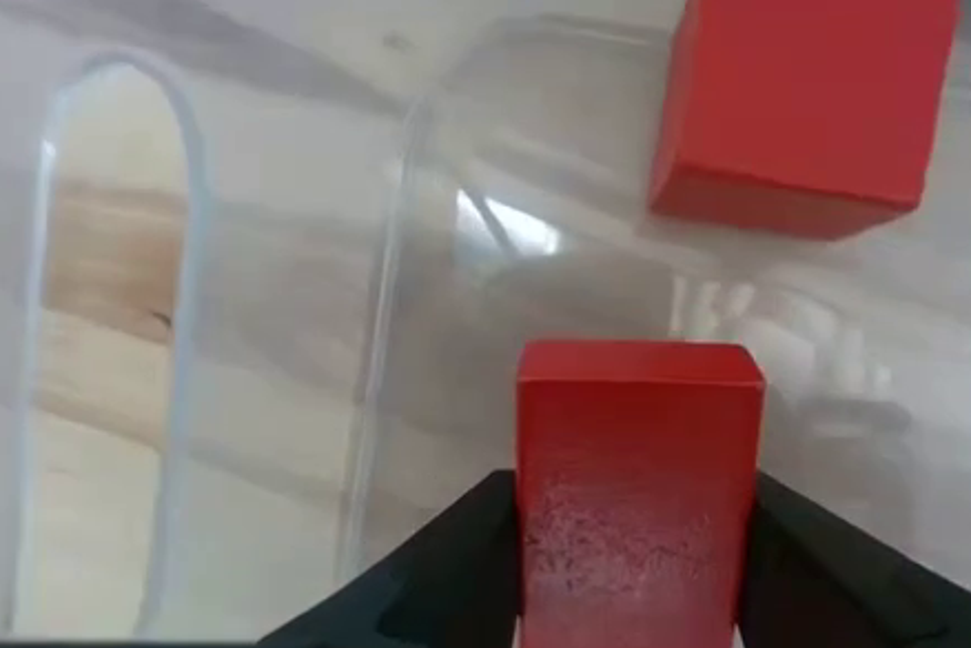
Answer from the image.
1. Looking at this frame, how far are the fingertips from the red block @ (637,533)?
1.6 centimetres.
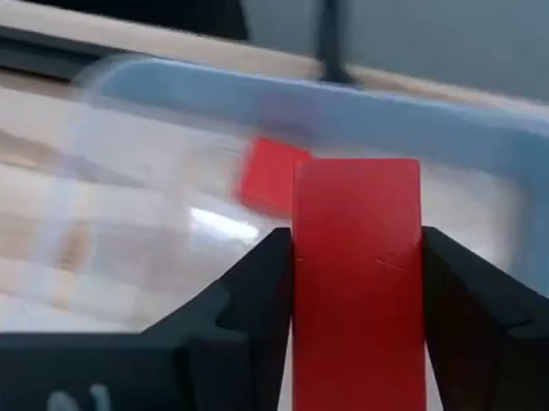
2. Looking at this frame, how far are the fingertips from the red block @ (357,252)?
1.6 centimetres.
